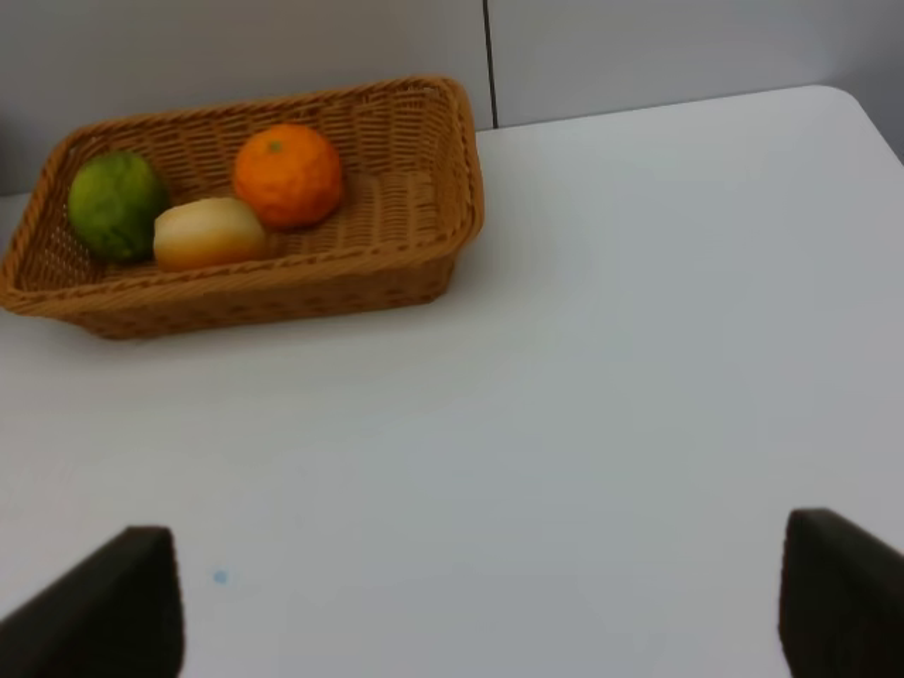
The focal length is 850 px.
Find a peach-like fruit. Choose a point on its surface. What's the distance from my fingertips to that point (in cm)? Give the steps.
Where the fingertips would meet: pixel (485, 563), depth: about 12.0 cm
Peach-like fruit: pixel (208, 230), depth: about 50.5 cm
Forward = object depth - fingertip depth = 50.5 - 12.0 = 38.5 cm
Right of the fingertips: about -14.8 cm
Down from the fingertips: about -9.8 cm
Total distance = sqrt(forward^2 + right^2 + down^2) = sqrt(38.5^2 + (-14.8)^2 + (-9.8)^2) = 42.4 cm
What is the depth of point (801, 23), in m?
0.624
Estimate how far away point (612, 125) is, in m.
0.667
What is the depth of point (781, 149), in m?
0.616
